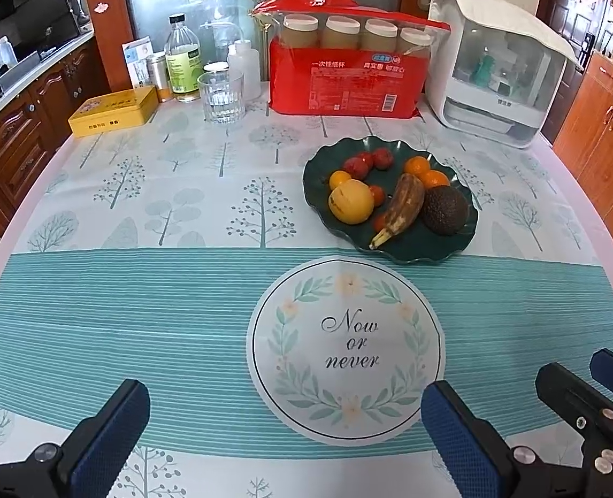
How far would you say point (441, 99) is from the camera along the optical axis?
56.4 cm

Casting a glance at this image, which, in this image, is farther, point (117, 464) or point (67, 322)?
point (67, 322)

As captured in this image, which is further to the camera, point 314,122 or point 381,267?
point 314,122

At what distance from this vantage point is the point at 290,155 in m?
0.496

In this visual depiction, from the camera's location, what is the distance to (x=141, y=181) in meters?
0.452

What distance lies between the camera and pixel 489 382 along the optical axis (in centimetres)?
29.1

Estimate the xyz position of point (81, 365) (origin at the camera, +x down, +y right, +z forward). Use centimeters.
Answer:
(11.7, -23.7, 27.2)

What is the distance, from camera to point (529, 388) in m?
0.286

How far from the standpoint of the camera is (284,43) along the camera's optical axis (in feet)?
1.497

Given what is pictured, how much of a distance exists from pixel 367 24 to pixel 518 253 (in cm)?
42.8

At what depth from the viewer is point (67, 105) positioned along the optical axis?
1.353 meters

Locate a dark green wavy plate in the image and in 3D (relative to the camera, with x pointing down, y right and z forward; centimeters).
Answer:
(460, 244), at (-1.0, 18.9, 37.4)

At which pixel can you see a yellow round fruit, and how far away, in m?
(351, 201), 0.372 m

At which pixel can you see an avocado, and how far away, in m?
(445, 209), 0.370 m

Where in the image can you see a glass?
[222, 97]

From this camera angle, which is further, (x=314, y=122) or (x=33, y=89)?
(x=33, y=89)

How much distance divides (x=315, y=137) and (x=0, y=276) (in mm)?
554

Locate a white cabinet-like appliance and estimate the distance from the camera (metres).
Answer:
(495,73), 0.508 metres

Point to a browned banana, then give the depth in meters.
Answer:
[403, 209], 0.340 meters

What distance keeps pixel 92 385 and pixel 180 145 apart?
0.401m

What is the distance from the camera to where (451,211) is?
368mm

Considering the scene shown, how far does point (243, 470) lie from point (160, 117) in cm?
62.4

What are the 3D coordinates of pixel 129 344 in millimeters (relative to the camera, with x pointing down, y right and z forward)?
(95, -182, 294)
